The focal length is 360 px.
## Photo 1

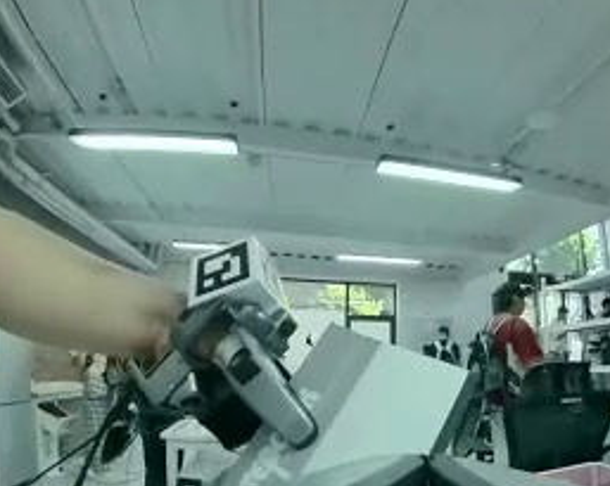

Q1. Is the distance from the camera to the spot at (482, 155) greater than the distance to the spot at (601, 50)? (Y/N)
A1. Y

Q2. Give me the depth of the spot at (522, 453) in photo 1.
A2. The camera is 108 centimeters from the spot at (522, 453) in photo 1.

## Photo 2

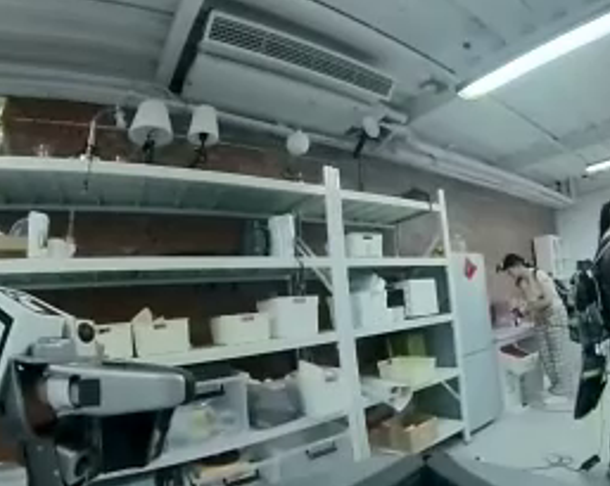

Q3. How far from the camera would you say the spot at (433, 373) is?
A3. Estimated at 222 centimeters.

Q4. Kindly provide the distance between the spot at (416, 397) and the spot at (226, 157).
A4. Around 241 centimeters.

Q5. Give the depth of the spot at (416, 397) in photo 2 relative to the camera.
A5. Its depth is about 276 centimeters.

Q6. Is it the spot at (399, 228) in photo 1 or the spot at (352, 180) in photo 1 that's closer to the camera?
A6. Should be the spot at (352, 180) in photo 1.

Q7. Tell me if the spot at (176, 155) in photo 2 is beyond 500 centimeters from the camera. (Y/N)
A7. N

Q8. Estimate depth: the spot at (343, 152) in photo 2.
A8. It's about 317 centimeters away.

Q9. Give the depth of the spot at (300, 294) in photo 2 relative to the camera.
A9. Roughly 257 centimeters.

